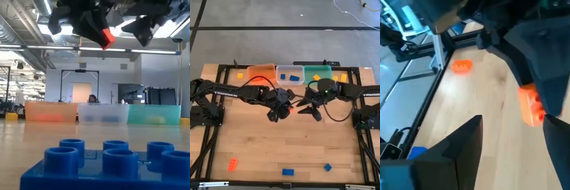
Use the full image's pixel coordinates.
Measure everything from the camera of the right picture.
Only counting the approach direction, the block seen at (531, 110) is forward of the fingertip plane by 4.1 centimetres.
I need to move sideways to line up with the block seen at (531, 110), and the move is 1.7 centimetres right.
